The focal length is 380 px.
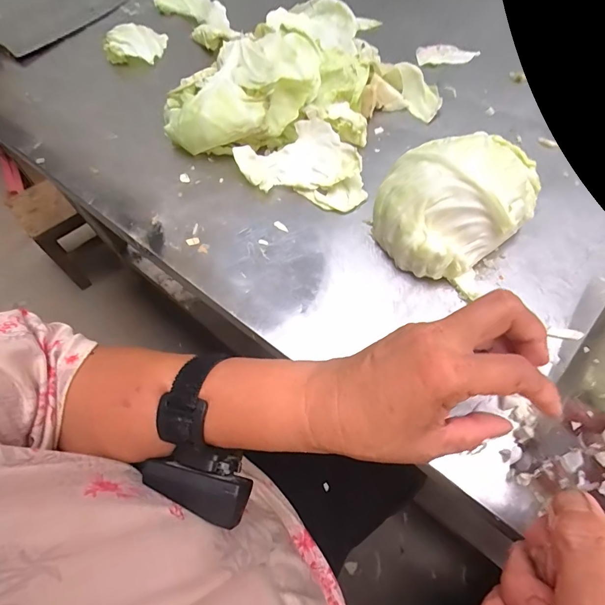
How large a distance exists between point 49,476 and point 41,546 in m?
0.040

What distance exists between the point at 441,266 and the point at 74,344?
0.893ft

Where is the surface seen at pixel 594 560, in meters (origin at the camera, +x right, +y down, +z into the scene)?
(0.111, 0.098, 0.145)

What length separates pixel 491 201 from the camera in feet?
0.868

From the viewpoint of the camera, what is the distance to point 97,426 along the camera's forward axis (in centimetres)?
25.1

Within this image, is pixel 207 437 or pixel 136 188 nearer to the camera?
pixel 207 437

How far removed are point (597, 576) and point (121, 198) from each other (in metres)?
0.409

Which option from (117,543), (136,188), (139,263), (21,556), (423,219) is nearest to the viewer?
(21,556)

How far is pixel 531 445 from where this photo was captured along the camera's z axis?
233mm

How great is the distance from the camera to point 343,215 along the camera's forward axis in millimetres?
342

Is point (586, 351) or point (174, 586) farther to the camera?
point (586, 351)

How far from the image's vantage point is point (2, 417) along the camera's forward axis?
22.1cm

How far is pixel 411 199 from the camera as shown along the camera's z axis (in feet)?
0.927

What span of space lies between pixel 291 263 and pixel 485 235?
14.9 cm

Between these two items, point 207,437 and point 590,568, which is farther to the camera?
point 207,437

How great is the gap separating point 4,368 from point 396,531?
36.04 inches

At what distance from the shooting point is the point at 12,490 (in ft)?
0.604

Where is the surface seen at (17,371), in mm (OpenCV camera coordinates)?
(-173, 42, 231)

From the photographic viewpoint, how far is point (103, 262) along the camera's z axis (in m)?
1.186

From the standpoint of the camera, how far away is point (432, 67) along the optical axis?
0.466 m

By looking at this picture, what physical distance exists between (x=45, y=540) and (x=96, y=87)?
55.8cm

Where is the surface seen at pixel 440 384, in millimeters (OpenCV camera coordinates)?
(68, 41, 189)

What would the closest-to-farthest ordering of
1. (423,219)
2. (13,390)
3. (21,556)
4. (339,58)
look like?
(21,556) → (13,390) → (423,219) → (339,58)
